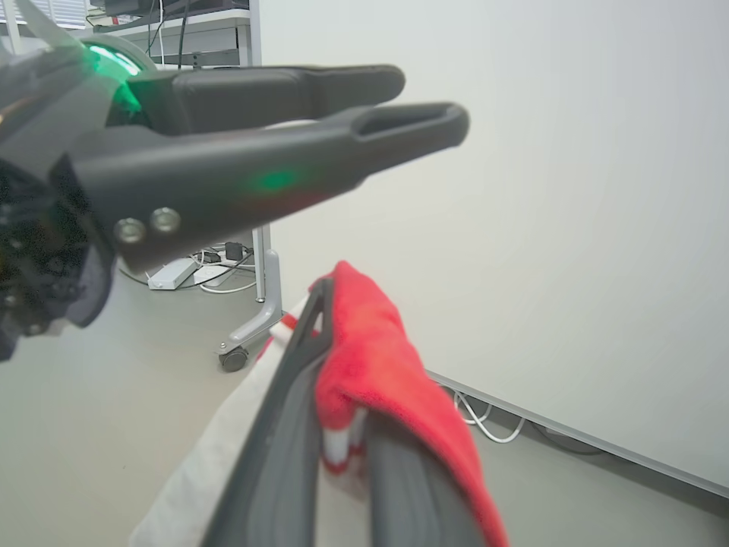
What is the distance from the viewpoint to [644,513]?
61.2 centimetres

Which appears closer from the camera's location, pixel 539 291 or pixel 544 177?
pixel 544 177

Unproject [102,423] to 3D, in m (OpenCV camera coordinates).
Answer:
(-0.530, 0.304, 0.715)

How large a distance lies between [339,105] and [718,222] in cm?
58.2

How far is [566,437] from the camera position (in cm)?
75.1

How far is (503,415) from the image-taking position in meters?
0.79

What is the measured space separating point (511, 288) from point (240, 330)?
615 millimetres

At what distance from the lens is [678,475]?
0.61 meters

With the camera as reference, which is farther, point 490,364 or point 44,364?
point 44,364

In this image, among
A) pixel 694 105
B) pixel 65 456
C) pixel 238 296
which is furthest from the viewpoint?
pixel 238 296

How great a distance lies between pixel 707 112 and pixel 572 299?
0.29m

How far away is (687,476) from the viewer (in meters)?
0.60

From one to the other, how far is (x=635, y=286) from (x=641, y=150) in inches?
7.50

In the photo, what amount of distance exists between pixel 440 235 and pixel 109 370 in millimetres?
827

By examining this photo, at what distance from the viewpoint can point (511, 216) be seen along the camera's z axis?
599 mm

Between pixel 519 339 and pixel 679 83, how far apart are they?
42.2 cm

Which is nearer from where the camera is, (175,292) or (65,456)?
(65,456)

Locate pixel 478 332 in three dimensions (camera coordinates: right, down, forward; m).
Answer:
(0.210, 0.109, 0.702)

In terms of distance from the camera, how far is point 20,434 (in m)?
0.68

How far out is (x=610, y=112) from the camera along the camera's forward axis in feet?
1.60

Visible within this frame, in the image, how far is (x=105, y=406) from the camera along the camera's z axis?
2.475 feet

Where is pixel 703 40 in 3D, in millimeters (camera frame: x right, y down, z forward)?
(389, -267, 416)

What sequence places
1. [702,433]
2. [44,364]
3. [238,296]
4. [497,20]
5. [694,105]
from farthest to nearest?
[238,296], [44,364], [702,433], [497,20], [694,105]
